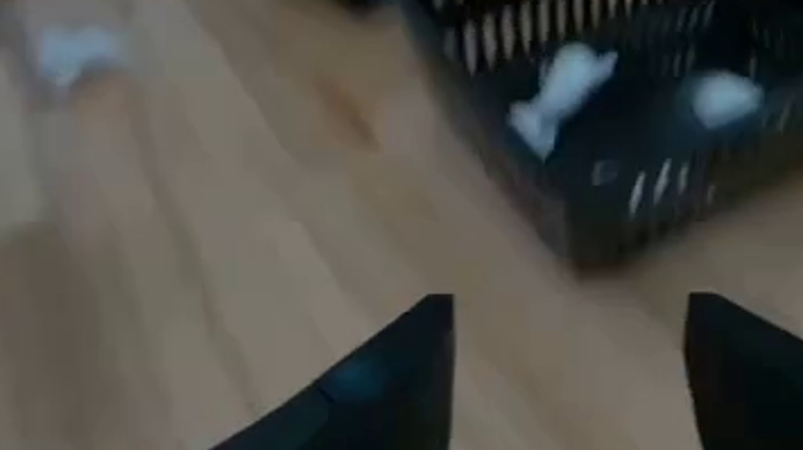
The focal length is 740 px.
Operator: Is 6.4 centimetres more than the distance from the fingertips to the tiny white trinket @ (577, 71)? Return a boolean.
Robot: False
